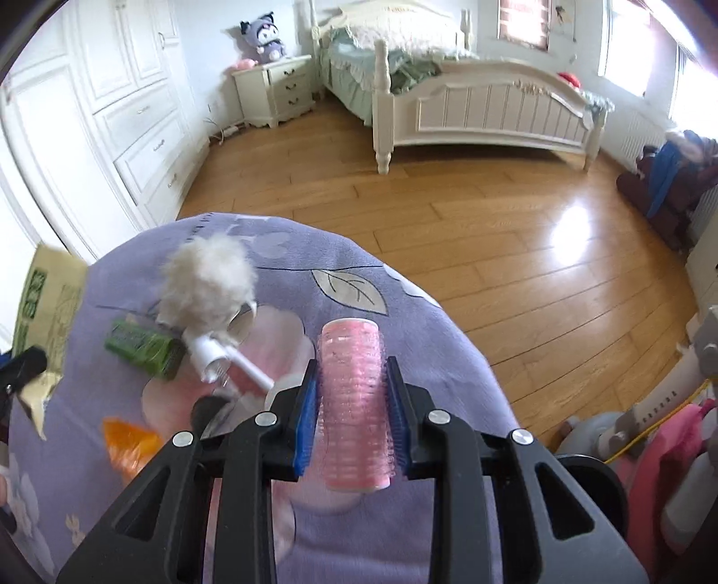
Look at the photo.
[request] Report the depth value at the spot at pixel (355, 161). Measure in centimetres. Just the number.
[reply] 140.5
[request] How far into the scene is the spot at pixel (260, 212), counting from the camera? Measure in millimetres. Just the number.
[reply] 1180
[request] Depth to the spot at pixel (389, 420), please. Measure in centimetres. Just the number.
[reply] 10.2
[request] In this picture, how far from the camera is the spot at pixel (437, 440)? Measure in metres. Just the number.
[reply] 0.071
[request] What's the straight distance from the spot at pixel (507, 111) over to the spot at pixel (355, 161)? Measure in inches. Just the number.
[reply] 37.5
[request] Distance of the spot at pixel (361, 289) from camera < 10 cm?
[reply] no
